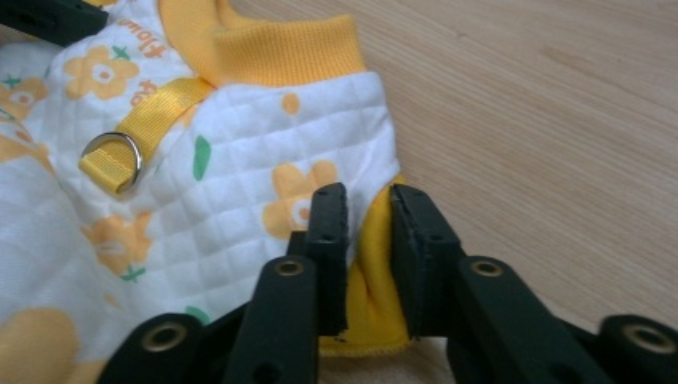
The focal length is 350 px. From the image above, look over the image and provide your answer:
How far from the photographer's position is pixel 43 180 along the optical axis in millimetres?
92

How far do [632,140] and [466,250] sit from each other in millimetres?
76

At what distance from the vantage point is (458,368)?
0.068 metres

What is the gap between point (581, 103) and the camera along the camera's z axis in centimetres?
13.3

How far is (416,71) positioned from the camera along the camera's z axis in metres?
0.150

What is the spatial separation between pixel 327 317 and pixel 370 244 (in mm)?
22

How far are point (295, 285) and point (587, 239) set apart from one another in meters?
0.097

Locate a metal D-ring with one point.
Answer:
(112,160)

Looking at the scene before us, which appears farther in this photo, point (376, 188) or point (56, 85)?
point (56, 85)

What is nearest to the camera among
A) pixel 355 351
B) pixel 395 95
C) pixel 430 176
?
pixel 355 351

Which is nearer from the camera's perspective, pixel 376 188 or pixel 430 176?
pixel 376 188

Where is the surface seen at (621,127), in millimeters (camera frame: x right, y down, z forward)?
(104, -24, 126)

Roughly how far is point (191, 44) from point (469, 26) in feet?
0.407

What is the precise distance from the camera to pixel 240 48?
10.0 cm

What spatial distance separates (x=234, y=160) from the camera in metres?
0.093

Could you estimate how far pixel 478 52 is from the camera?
0.152 meters

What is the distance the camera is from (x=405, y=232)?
3.09 inches

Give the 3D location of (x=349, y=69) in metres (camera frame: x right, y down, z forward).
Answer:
(0.003, -0.036, 0.103)
